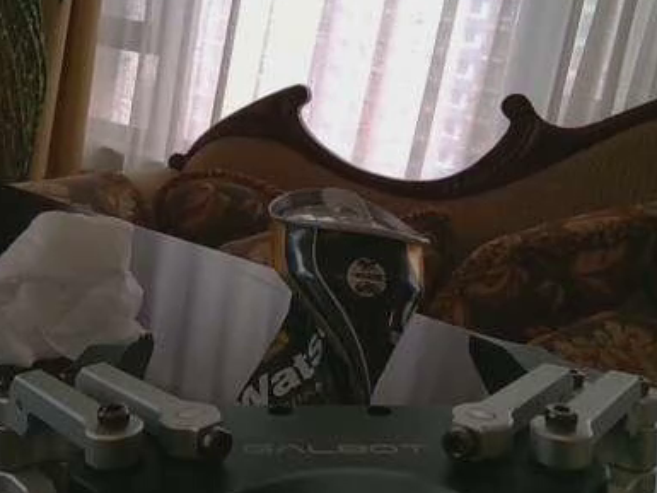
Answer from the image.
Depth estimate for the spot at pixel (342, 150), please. 2.32m.
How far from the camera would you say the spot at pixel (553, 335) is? 1.25m.
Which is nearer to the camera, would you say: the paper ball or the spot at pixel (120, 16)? The paper ball.
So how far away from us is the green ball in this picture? I can't see the green ball here.
